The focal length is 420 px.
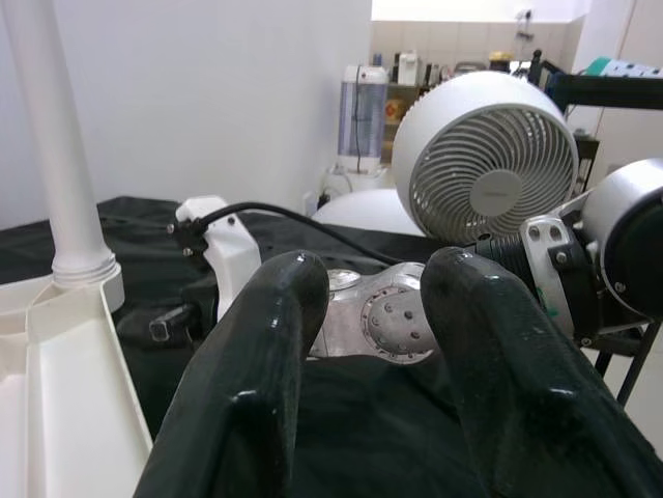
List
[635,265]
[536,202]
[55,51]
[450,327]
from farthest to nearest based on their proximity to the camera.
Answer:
[536,202] → [55,51] → [635,265] → [450,327]

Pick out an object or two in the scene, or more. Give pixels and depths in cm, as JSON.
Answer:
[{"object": "white fan", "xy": [488, 162], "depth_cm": 54.1}]

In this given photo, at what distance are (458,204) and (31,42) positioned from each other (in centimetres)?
48.6

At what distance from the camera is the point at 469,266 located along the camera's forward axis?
8.4 centimetres

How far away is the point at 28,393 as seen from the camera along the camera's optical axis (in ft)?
0.865

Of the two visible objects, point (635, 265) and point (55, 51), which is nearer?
point (635, 265)

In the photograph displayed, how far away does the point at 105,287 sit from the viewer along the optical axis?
0.366m

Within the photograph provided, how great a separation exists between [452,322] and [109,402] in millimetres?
259

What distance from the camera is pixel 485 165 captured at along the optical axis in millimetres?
544

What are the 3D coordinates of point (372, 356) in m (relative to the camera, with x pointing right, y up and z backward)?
(0.026, -0.077, -0.305)

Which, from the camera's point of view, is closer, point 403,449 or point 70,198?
point 403,449

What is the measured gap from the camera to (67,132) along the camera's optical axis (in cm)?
35.0

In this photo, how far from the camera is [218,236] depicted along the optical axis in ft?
0.920

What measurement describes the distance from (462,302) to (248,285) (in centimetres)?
4.1

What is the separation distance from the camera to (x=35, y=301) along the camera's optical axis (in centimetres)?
34.4

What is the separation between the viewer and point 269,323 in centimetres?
6.6

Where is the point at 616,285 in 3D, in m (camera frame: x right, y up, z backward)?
(0.137, -0.018, -0.205)

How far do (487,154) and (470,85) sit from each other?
0.306ft
